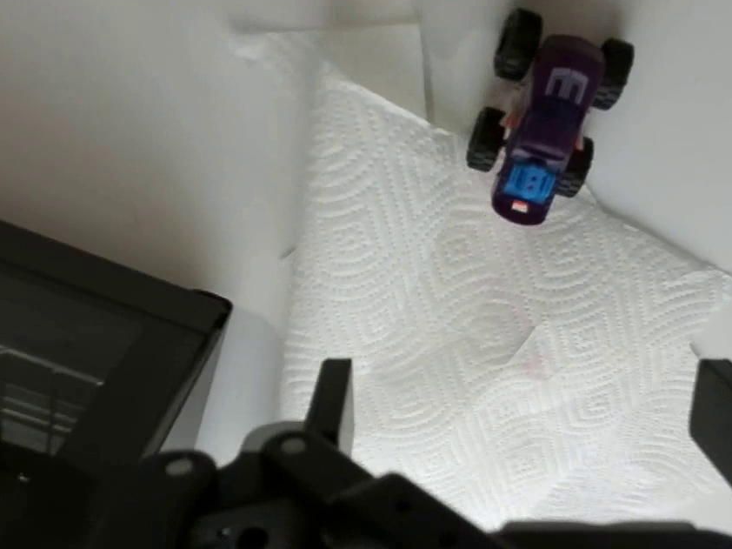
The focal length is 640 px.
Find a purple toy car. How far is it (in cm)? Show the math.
Location: (578, 76)
Edge pixels: (511, 220), (571, 35)
Size in the image = sqrt((571 - 511)**2 + (220 - 35)**2) = 194 px
Physical size ~ 7.6 cm
Depth = focal length * physical size / size in the image = 640 * 7.6 / 194 = 25.1 cm
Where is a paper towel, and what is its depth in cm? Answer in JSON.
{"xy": [512, 328], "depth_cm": 34.3}
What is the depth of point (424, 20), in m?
0.282
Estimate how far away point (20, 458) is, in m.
0.250
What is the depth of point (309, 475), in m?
0.106
